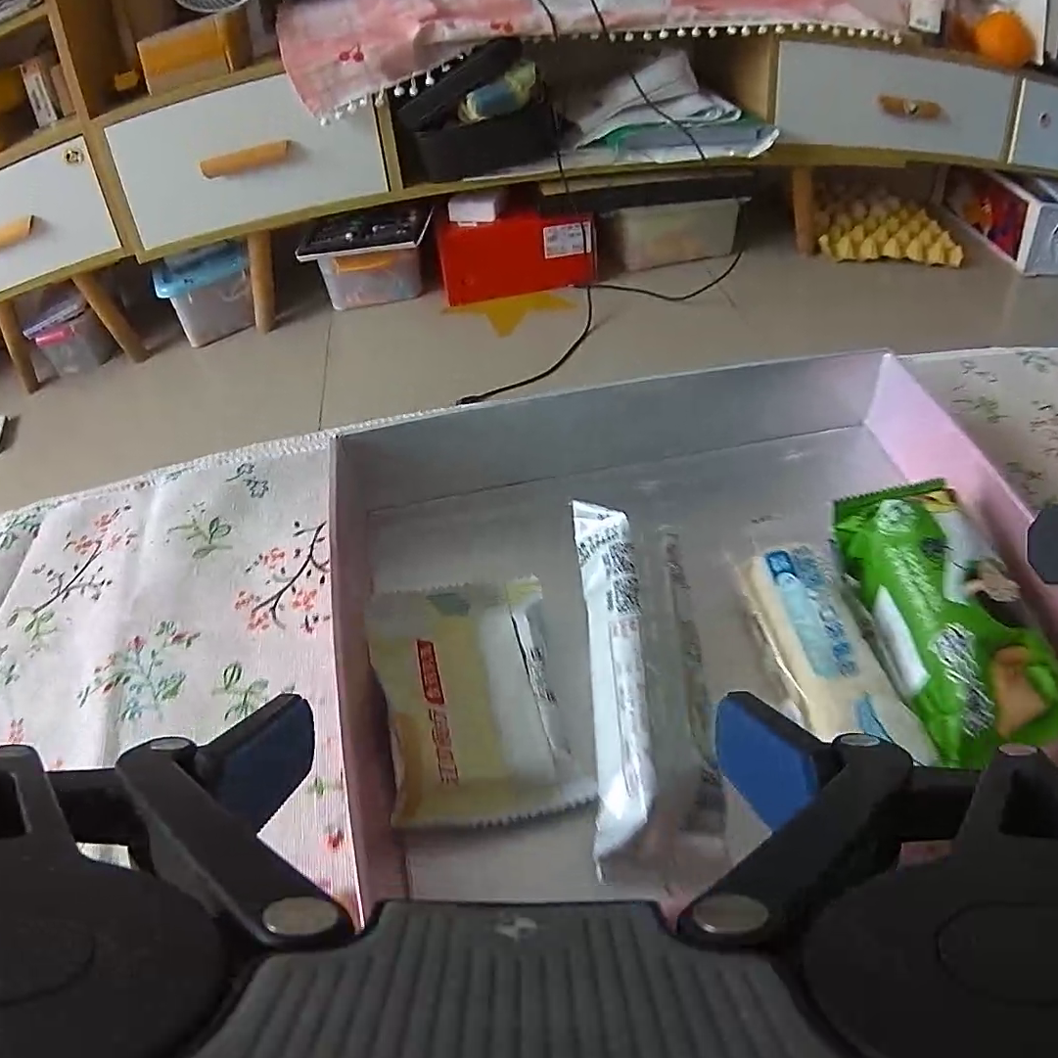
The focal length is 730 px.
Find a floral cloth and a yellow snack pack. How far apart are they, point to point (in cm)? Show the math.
Floral cloth: pixel (110, 613), depth ~ 27.8 cm
Yellow snack pack: pixel (467, 701), depth ~ 22.4 cm
Gap in the image plane ~ 16.0 cm
Depth gap = 27.8 - 22.4 = 5.4 cm
Distance = sqrt(gap in the image plane**2 + depth gap**2) = sqrt(16.0**2 + 5.4**2) = 16.9 cm
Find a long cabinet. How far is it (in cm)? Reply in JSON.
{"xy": [247, 153], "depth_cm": 79.5}
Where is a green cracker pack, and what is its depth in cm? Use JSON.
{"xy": [946, 622], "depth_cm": 19.8}
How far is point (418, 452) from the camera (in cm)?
28.4
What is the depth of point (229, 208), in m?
0.85
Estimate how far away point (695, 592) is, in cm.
26.7
